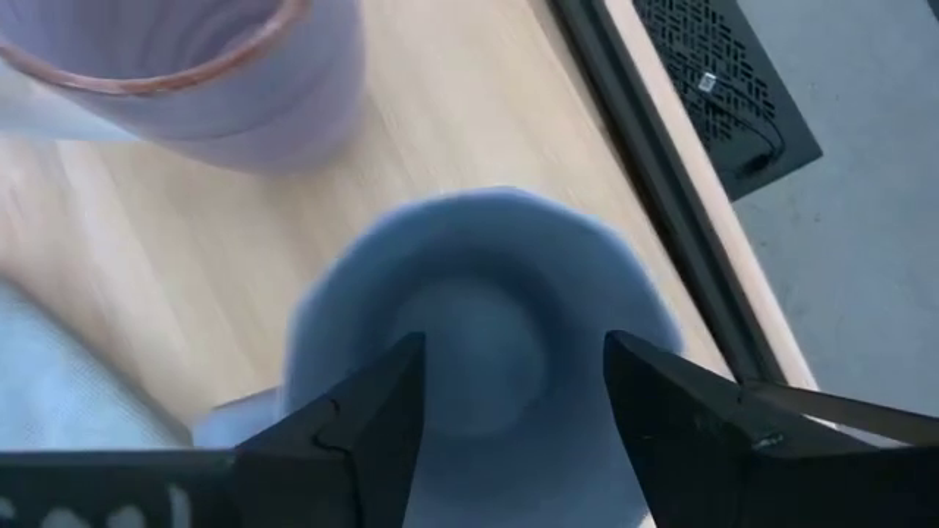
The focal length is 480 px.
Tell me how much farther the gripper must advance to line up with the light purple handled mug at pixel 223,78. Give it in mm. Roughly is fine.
15 mm
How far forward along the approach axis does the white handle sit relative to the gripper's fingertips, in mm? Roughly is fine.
158 mm
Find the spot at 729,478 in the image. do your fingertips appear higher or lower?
higher
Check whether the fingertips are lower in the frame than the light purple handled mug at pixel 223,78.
yes
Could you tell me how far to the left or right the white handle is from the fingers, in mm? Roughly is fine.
left: 232 mm
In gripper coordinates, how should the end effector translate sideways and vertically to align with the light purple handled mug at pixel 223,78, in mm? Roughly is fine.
left: 65 mm, then up: 58 mm
